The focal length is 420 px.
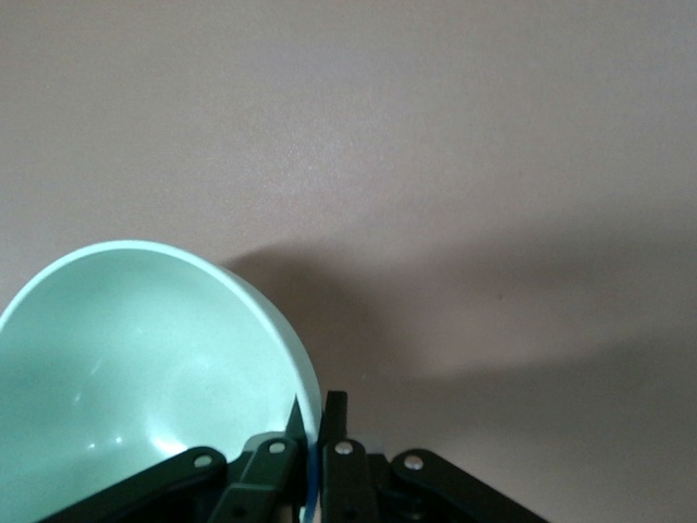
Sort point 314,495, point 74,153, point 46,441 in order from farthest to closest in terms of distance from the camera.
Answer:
point 74,153 > point 46,441 > point 314,495

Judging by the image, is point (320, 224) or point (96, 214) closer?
point (320, 224)

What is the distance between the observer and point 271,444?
11.8cm

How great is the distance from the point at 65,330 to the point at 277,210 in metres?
0.102

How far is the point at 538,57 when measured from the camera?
0.175 meters

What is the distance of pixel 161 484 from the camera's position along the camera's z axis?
101 millimetres

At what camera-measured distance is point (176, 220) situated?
0.220 meters

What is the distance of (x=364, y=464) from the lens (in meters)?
0.110

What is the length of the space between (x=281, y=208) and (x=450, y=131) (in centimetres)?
8.7

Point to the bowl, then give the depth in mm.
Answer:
[142,359], 185 mm

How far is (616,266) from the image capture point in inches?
7.01

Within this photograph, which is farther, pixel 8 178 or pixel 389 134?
pixel 8 178

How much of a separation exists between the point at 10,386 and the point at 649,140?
26.6 centimetres

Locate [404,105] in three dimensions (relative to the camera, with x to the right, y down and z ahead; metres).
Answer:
(0.024, -0.071, 0.189)

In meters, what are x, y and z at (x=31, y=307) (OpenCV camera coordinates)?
(-0.115, 0.016, 0.150)

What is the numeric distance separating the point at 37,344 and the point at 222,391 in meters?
0.075

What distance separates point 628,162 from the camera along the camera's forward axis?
0.173 m

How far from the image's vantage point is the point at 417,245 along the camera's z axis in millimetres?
195
